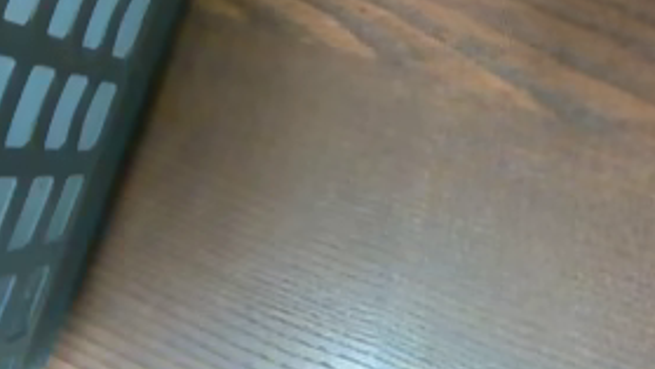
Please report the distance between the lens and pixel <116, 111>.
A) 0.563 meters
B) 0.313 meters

B

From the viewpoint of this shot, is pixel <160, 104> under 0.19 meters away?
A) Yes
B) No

B

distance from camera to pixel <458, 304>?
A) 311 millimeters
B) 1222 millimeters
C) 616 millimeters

A

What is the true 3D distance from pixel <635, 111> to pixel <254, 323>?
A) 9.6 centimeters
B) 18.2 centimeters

B

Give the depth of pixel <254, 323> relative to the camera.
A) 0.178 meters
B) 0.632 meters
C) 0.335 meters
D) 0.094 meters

C

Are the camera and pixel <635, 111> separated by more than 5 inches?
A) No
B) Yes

B

